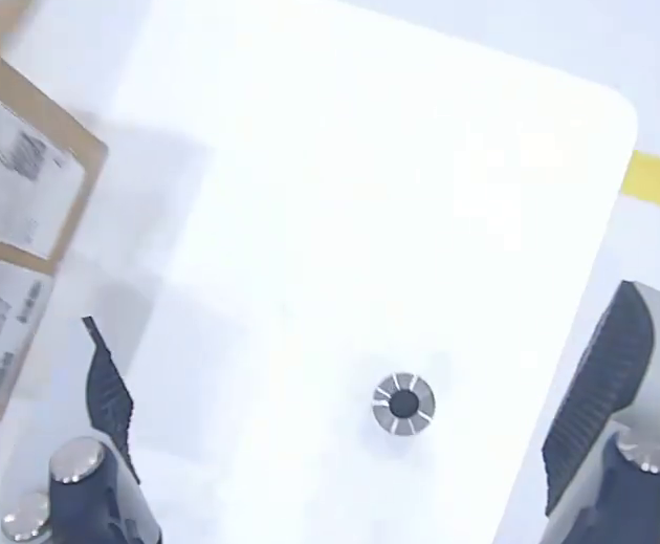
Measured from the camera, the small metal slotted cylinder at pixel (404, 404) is 29 cm away.
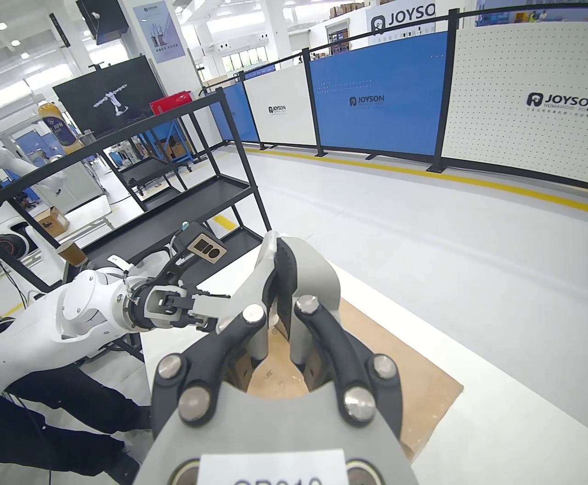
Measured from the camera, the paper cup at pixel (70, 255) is 76 cm away.
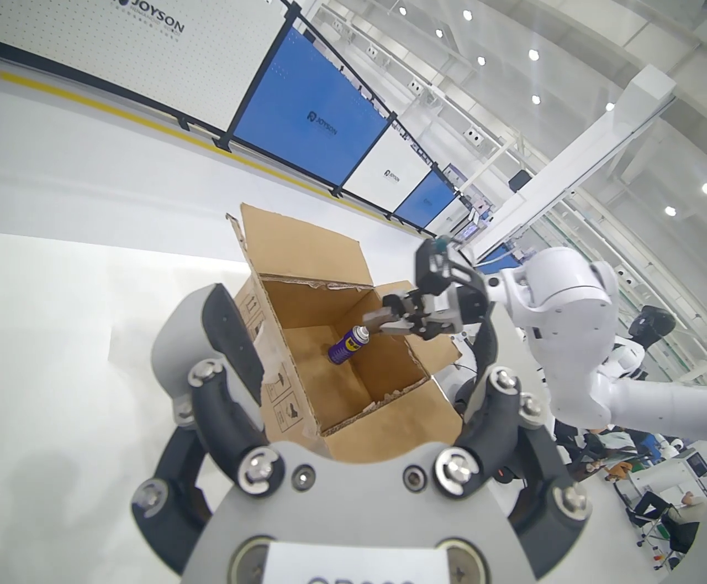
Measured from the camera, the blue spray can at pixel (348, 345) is 55 cm away.
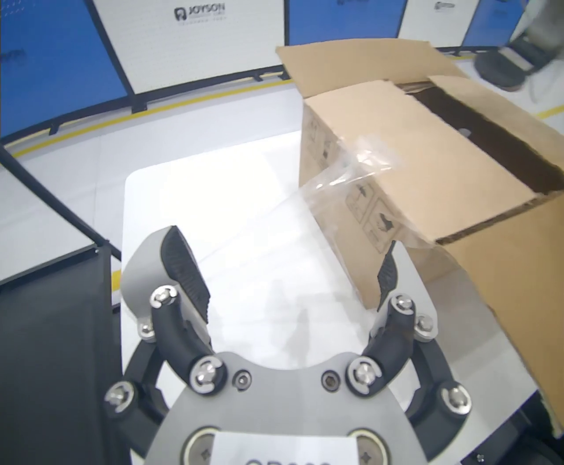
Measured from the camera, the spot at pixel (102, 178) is 127 cm away.
